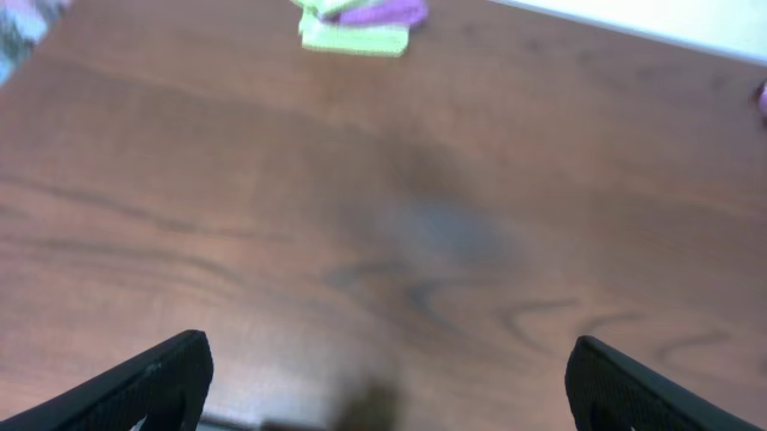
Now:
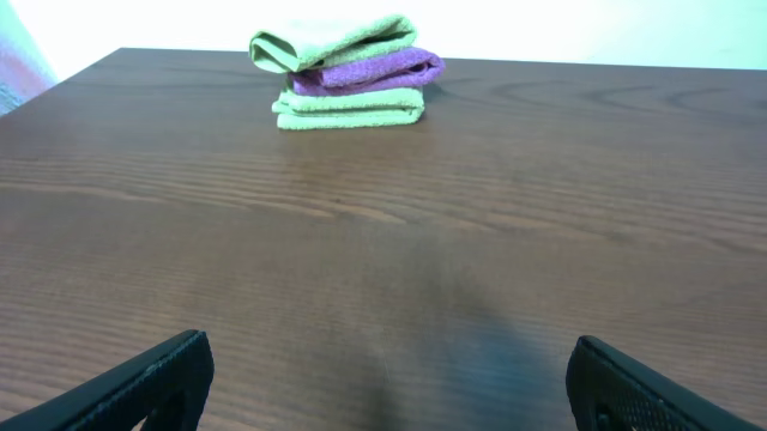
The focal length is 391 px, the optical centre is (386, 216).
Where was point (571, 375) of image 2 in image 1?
on the gripper
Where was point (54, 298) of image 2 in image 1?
[182, 160]
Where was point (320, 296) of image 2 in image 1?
[334, 175]
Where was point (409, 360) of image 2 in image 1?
[378, 213]
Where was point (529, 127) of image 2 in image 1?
[478, 69]
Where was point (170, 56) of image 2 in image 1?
out of view
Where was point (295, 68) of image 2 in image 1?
[321, 13]
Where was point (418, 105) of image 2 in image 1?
[404, 42]
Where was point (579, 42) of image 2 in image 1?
out of view
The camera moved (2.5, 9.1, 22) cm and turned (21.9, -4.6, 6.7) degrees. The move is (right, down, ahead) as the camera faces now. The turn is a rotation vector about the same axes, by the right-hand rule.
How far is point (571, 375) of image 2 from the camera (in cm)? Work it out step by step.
Match in image 1: it moves with the camera, so can't triangulate
Depth ≈ 9.5 cm
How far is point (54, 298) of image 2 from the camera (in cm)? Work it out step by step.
Match in image 1: (182, 160)
Lens distortion: small
With the camera's turn undone = (182, 160) rotated by (-21.9, 4.6, -6.7) degrees = (219, 333)
Parallax in x = 219 - 54 = 165 px
Pixels from centre = 219 - 386 = -167 px
Depth = (focal length × move right - pixels from centre × move ahead) / parallax = (391 × 2.5 - (-167) × 22) / 165 = (977.5 - (-3674)) / 165 = 4651.5 / 165 = 28.2 cm
